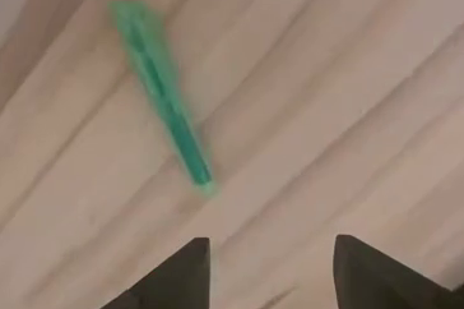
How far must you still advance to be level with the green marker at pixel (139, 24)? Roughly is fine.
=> 75 millimetres
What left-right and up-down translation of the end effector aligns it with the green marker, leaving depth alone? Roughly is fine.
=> left by 48 millimetres, up by 57 millimetres
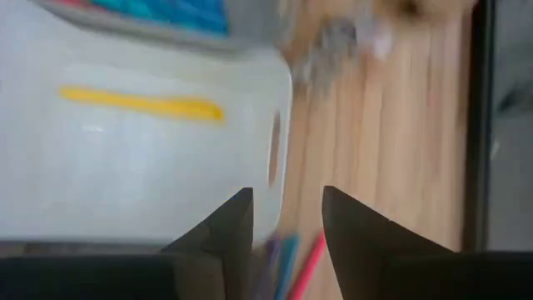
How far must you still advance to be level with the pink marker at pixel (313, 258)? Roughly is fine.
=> 131 millimetres
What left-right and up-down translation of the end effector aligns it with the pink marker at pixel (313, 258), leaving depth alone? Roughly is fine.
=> right by 41 millimetres, down by 150 millimetres
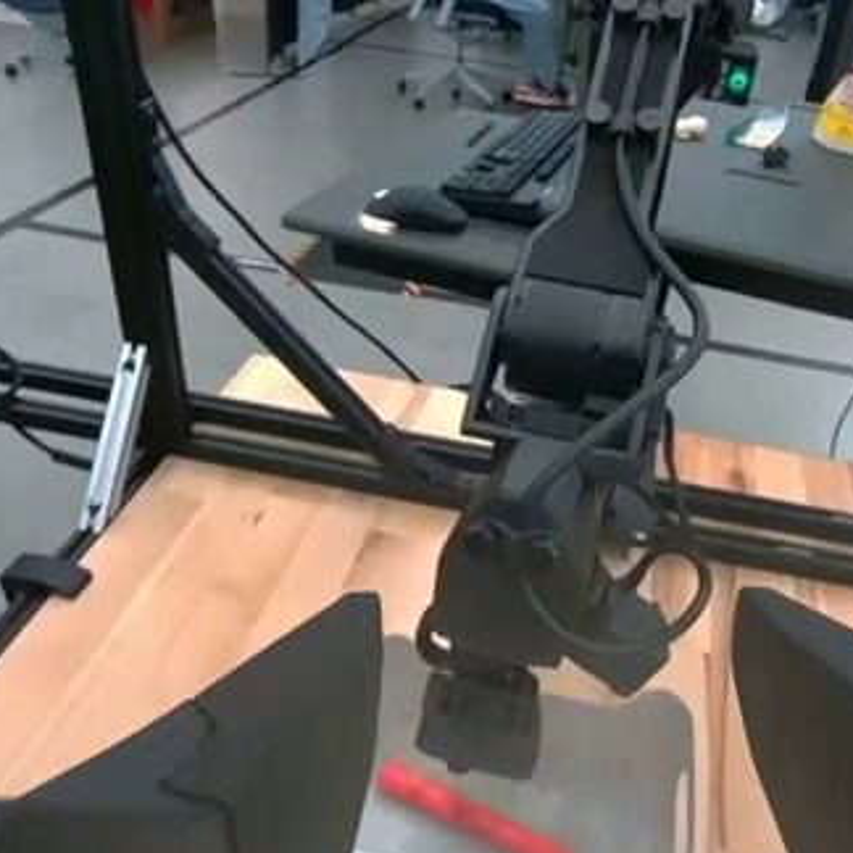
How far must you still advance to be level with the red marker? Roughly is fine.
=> 282 millimetres
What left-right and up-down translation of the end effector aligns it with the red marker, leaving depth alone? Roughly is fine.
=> left by 41 millimetres, down by 271 millimetres
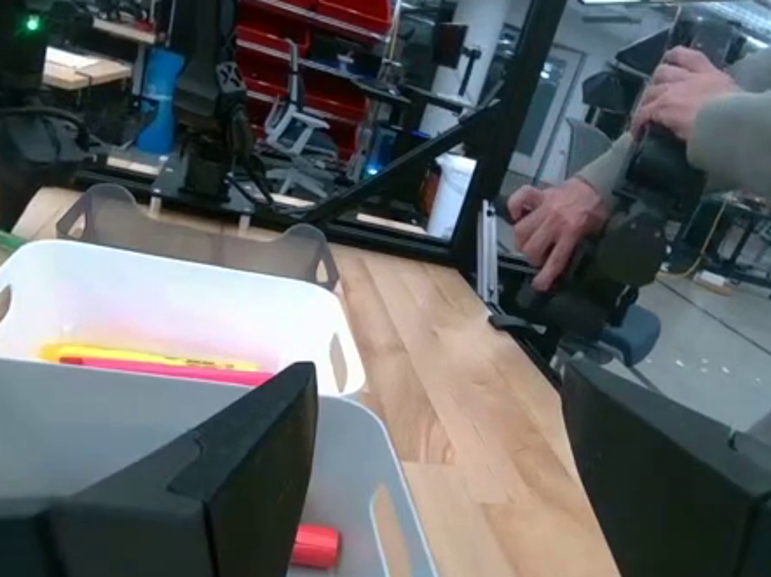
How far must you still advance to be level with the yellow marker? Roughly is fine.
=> 271 millimetres
